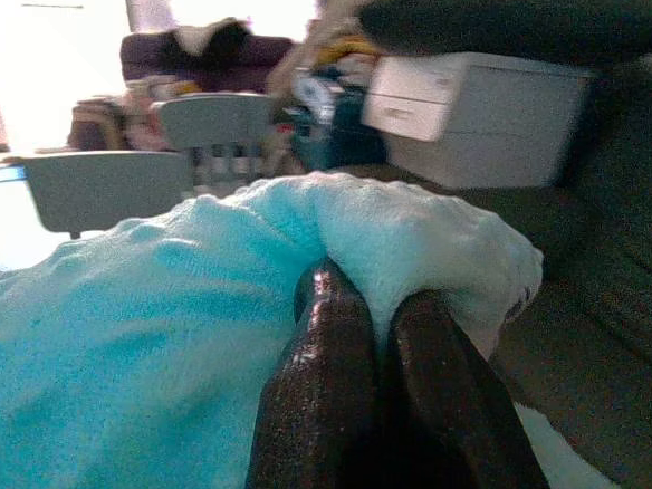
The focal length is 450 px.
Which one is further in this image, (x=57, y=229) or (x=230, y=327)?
(x=57, y=229)

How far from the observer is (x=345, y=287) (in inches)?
3.13

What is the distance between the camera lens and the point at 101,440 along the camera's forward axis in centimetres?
7.4

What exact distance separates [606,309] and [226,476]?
947 millimetres

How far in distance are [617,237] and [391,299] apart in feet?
3.14

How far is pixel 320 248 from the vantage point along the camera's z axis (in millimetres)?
104

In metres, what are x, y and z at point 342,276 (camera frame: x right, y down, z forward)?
(0.003, 0.006, 0.085)

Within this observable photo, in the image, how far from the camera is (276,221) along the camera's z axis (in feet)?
0.38

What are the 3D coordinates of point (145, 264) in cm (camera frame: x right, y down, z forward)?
(-4.2, 0.5, 10.5)

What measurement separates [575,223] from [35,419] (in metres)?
1.03

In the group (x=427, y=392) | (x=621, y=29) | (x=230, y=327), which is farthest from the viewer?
(x=621, y=29)

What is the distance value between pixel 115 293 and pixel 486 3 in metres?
0.89

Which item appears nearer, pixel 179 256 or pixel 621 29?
pixel 179 256

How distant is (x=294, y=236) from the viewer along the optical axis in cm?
11.0

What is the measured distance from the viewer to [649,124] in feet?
2.79

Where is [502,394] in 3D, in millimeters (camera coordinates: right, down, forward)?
(25, 21, 64)

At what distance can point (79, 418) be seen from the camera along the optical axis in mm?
77

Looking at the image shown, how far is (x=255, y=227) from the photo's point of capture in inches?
4.42

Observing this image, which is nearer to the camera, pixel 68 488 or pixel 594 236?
pixel 68 488

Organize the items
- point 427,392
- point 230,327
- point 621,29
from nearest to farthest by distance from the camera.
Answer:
1. point 427,392
2. point 230,327
3. point 621,29

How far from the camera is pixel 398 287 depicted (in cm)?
7.6

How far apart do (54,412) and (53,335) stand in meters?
0.02

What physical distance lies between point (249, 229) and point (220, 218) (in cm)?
1.0
